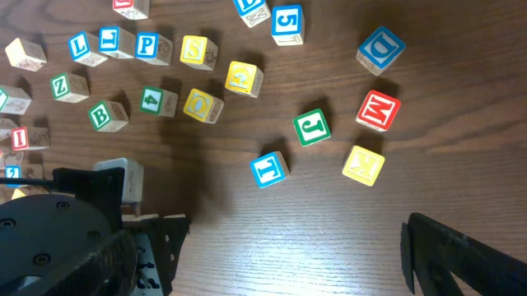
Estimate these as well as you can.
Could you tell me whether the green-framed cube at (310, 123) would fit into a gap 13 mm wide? No
